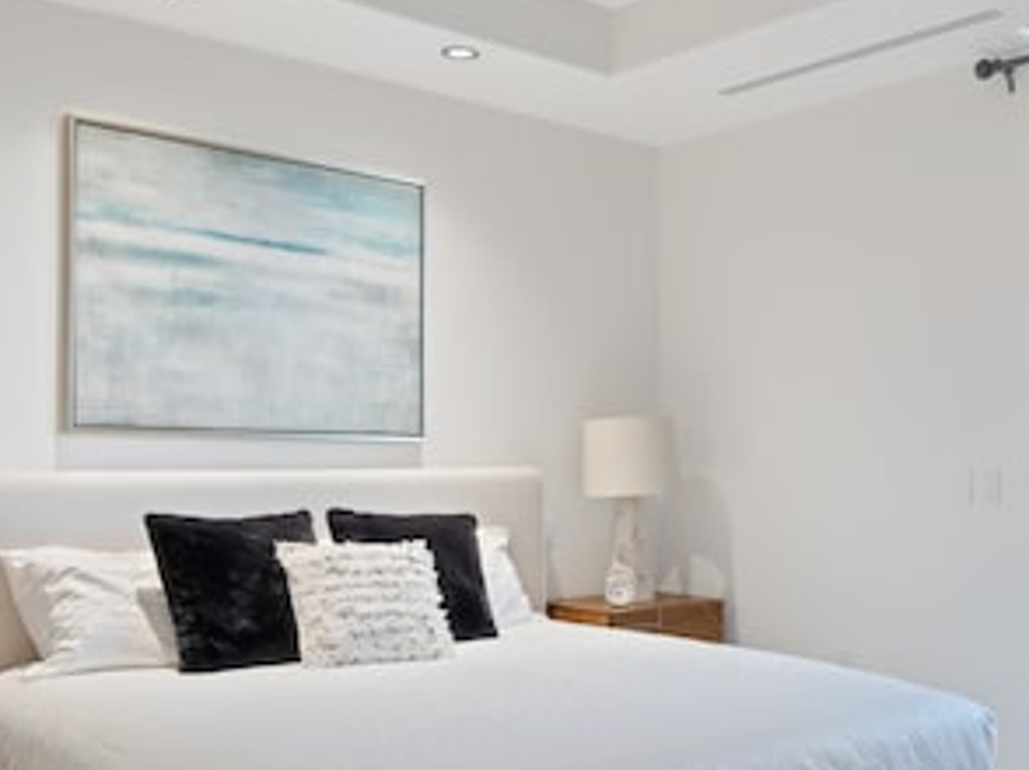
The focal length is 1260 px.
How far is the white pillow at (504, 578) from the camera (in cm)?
419.5
